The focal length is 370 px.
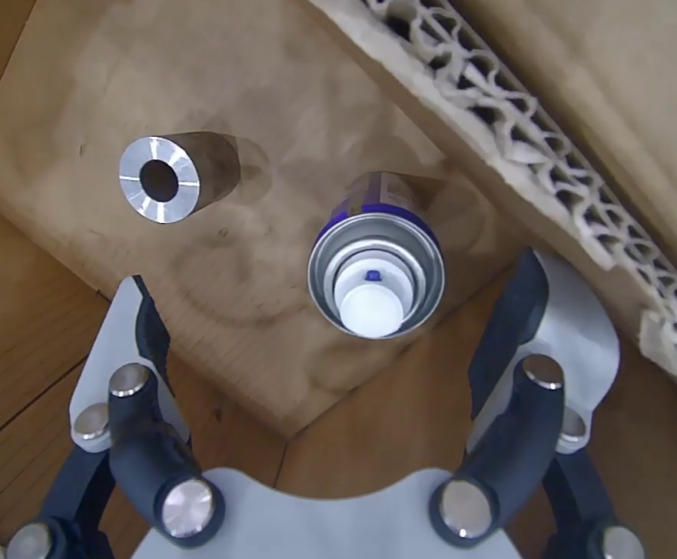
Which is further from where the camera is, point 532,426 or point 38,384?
point 38,384

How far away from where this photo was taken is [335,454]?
0.227 metres

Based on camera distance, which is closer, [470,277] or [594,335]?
[594,335]

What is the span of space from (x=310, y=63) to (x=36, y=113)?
0.541 ft

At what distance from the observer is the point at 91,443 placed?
0.271ft

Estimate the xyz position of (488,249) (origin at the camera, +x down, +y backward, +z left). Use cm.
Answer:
(-1.3, -21.0, -8.2)

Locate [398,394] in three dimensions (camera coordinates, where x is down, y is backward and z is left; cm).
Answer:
(6.7, -21.9, -3.1)

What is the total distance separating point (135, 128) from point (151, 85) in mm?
26

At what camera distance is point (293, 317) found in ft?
0.793

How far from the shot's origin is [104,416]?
0.086m

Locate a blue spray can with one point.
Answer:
(373, 272)

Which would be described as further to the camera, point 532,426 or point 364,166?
point 364,166

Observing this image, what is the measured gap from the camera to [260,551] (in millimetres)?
64

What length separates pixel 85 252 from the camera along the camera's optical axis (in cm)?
24.1

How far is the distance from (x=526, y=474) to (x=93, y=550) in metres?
0.082

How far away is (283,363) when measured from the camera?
0.843ft

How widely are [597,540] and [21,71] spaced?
12.12 inches

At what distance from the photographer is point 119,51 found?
184 mm
